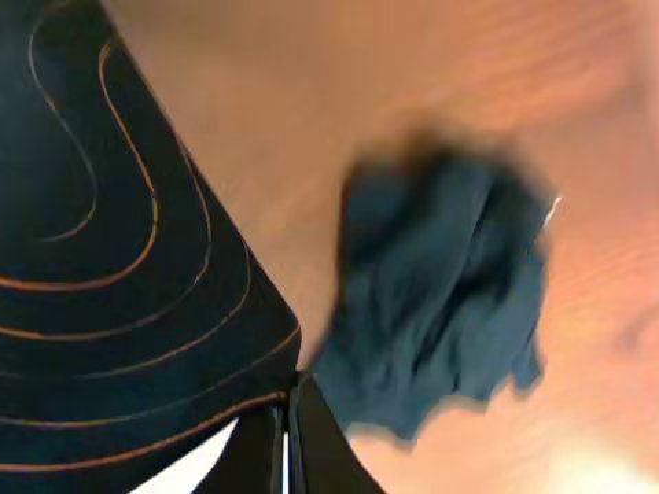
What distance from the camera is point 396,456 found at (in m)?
0.366

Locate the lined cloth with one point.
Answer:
[24, 247]

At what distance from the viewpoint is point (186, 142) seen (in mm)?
292

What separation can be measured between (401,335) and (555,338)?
0.195 metres

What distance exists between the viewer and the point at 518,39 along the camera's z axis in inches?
14.88

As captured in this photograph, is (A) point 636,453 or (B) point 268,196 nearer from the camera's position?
(B) point 268,196

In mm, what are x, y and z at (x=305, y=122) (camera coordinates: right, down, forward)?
(-18, -89, 320)

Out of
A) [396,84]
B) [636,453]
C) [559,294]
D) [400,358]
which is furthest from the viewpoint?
[636,453]

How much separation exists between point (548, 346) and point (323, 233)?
0.763ft

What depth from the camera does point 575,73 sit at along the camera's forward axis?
40.1 centimetres

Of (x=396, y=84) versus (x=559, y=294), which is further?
(x=559, y=294)

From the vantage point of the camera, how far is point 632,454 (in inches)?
17.95

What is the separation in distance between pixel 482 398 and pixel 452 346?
8.1 centimetres

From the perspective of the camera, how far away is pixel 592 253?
1.381 feet

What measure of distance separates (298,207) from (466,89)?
0.548 feet

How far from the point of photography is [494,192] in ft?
1.084

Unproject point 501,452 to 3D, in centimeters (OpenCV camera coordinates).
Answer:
(14.8, 17.8, 40.3)

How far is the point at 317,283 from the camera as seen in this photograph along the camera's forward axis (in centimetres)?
33.2
